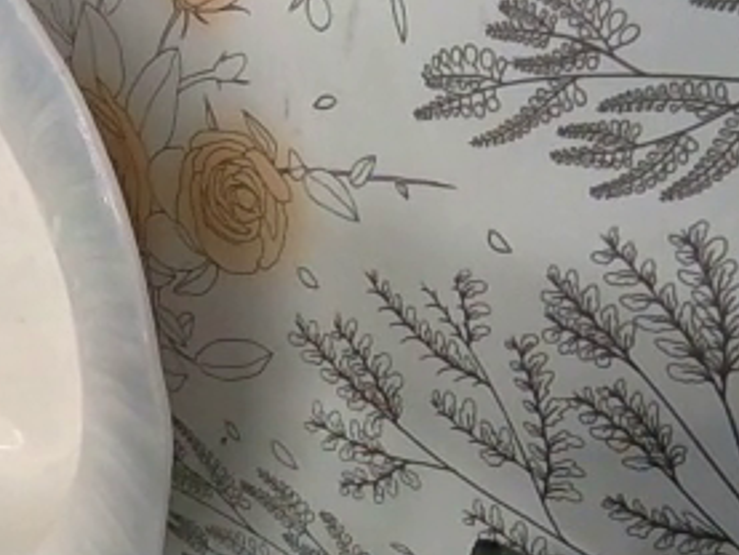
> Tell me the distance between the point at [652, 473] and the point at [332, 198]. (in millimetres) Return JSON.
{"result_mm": 65}
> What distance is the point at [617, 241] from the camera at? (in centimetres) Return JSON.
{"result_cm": 14.8}
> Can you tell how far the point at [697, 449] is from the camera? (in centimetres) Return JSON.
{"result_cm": 14.8}
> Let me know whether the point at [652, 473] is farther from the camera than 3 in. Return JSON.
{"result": true}
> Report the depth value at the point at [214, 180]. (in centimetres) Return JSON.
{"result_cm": 18.9}
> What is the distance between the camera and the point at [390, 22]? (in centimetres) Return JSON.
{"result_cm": 16.0}
